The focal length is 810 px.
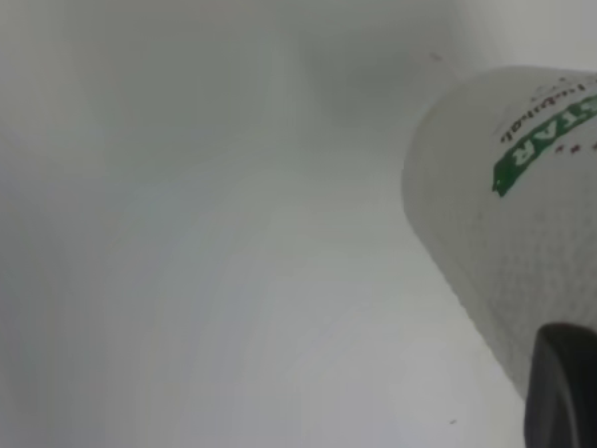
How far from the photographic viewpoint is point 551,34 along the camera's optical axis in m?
0.305

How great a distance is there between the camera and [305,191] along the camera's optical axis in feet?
0.999

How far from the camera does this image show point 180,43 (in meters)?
0.288

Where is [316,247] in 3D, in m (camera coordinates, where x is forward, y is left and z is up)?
(0.309, -0.007, -0.009)

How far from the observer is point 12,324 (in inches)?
11.78

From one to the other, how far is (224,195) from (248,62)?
5.0 centimetres

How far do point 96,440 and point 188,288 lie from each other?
68mm

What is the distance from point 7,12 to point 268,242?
0.401 feet

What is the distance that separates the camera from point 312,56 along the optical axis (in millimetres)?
295

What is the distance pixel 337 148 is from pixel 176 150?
0.195 feet

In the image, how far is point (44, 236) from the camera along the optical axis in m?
0.295

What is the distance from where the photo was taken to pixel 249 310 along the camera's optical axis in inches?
12.24

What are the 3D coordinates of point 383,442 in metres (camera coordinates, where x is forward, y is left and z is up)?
(0.329, -0.034, -0.087)

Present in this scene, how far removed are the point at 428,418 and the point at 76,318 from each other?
0.469 feet

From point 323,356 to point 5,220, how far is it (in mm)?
129

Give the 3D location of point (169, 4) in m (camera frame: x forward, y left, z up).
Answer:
(0.285, 0.045, 0.077)

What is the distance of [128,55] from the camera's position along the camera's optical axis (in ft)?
0.940

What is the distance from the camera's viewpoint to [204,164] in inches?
11.71

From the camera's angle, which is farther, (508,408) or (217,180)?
(508,408)

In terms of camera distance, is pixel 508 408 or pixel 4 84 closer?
pixel 4 84
